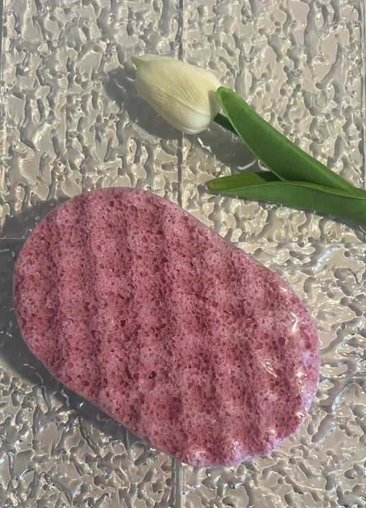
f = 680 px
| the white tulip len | 4.4 cm |
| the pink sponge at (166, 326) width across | 8.6 cm |
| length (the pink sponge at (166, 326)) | 13.8 cm |
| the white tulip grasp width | 2.6 cm |
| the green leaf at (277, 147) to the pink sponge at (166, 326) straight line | 9.0 cm |
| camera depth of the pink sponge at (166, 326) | 28.8 cm |
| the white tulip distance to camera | 29.6 cm |
